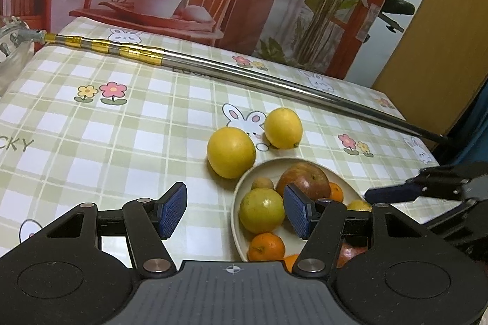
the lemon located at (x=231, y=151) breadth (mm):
52
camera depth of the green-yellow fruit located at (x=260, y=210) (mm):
226
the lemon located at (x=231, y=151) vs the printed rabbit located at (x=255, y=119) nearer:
lemon
